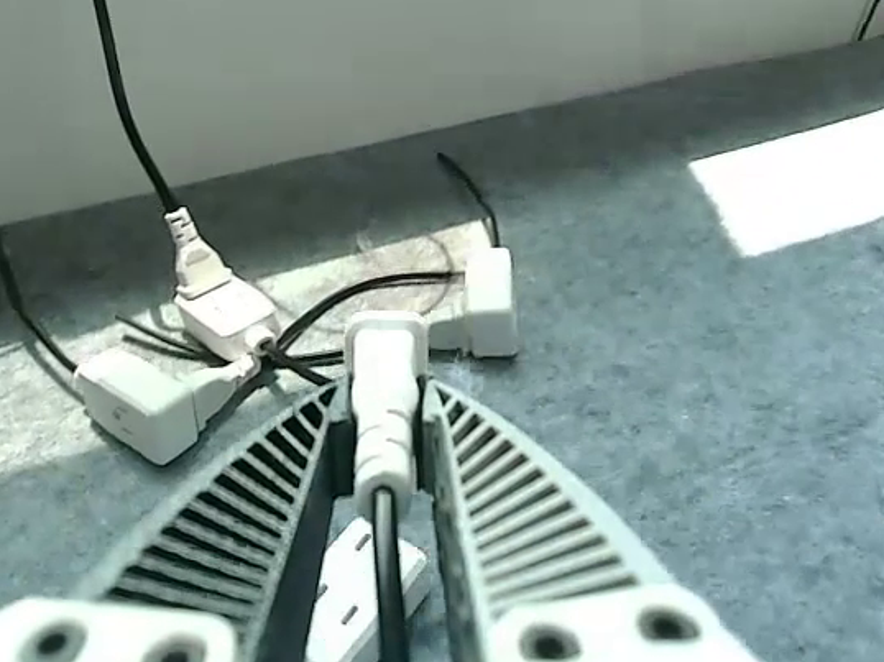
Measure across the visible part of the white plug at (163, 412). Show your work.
Real span ~ 3.4 cm
Edge pixels: (161, 464), (166, 374)
Span in pixels = sqrt((166 - 161)**2 + (464 - 374)**2) = 90 px
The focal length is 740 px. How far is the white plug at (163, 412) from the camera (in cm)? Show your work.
Distance = focal length * real span / span in pixels = 740 * 3.4 / 90 = 28.0 cm
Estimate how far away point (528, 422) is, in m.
0.303
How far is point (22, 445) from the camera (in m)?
0.296
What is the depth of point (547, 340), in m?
0.341
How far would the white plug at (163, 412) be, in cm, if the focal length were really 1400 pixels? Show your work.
Distance = focal length * real span / span in pixels = 1400 * 3.4 / 90 = 52.9 cm
